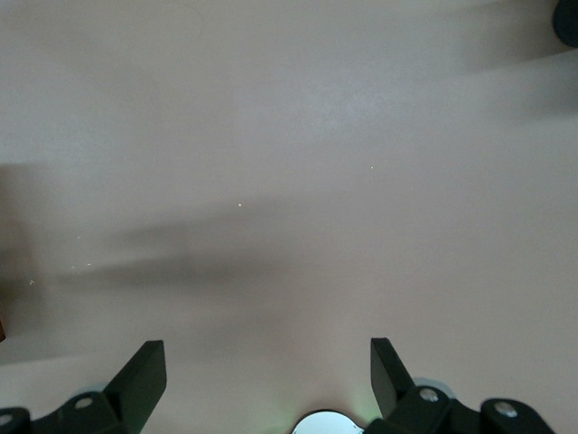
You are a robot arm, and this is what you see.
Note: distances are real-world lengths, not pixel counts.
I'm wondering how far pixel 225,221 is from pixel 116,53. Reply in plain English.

The straight-line distance between pixel 116,53 and pixel 225,221 is 13.3in.

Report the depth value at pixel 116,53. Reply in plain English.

The estimated depth of pixel 116,53 from the camera is 23.1in.

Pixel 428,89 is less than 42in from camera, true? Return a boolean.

true

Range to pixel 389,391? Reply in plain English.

Pixel 389,391 lies at roughly 4.7in from the camera.

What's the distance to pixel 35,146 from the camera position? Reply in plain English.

The scene depth at pixel 35,146 is 24.5in.

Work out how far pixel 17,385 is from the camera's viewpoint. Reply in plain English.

The image puts pixel 17,385 at a depth of 28.7in.

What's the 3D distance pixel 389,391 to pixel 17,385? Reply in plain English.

Pixel 17,385 lies at a distance from pixel 389,391 of about 35.8in.

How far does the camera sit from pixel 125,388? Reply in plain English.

The camera is separated from pixel 125,388 by 4.5in.

